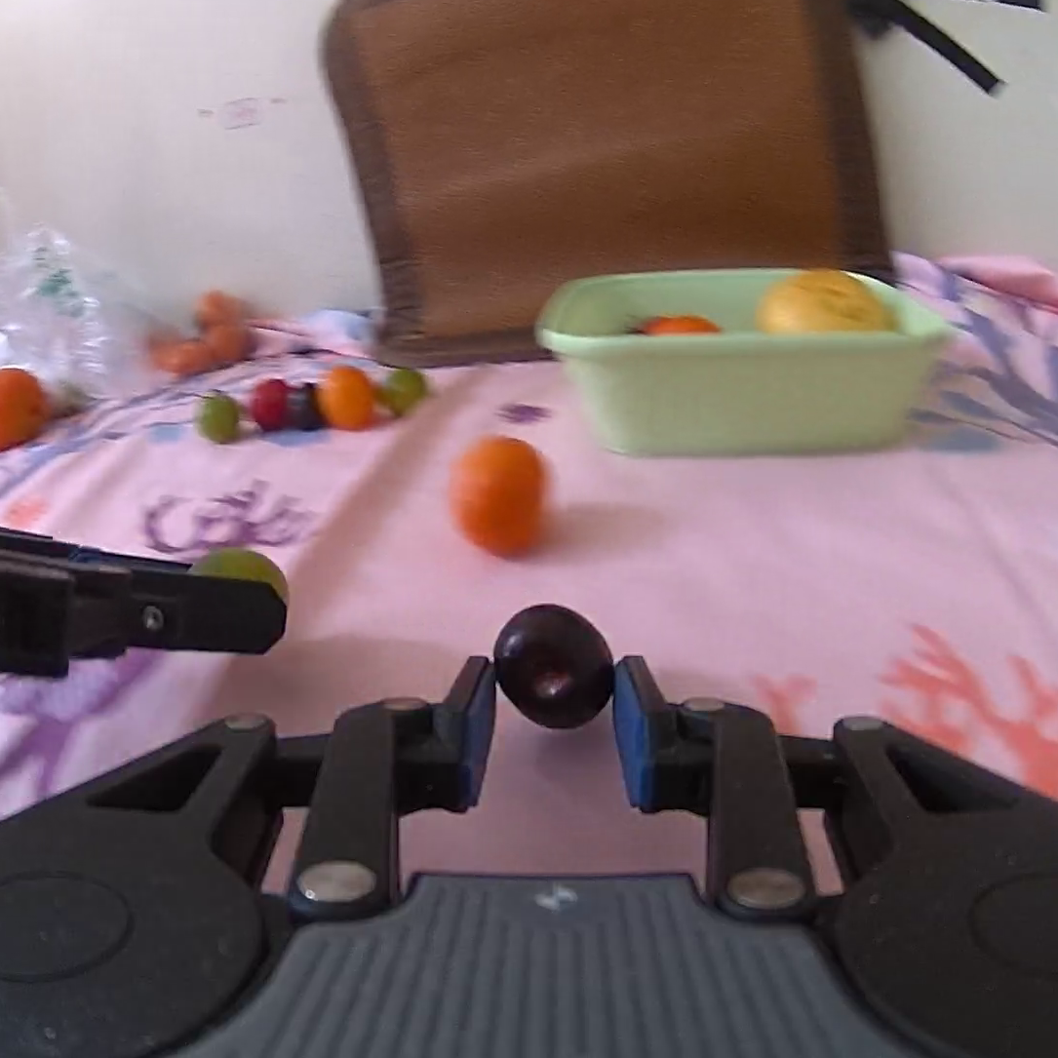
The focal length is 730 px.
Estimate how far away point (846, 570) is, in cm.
21.1
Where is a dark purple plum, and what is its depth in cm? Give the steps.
Location: (551, 667)
Edges: (509, 621), (600, 712)
Size in pixels = √((600 − 509)² + (712 − 621)²) = 129 px
Actual size ≈ 2.5 cm
Depth = focal length × actual size ÷ size in pixels = 730 × 2.5 ÷ 129 = 14.1 cm
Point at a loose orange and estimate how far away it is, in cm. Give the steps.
Location: (497, 493)
Edges: (492, 554), (504, 435)
Size in pixels = √((504 − 492)² + (554 − 435)²) = 120 px
Actual size ≈ 3.9 cm
Depth = focal length × actual size ÷ size in pixels = 730 × 3.9 ÷ 120 = 23.7 cm
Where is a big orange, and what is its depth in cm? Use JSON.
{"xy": [5, 409], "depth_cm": 42.8}
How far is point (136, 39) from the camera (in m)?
0.492
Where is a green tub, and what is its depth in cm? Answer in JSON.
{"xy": [749, 394], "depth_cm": 27.1}
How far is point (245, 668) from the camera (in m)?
0.201
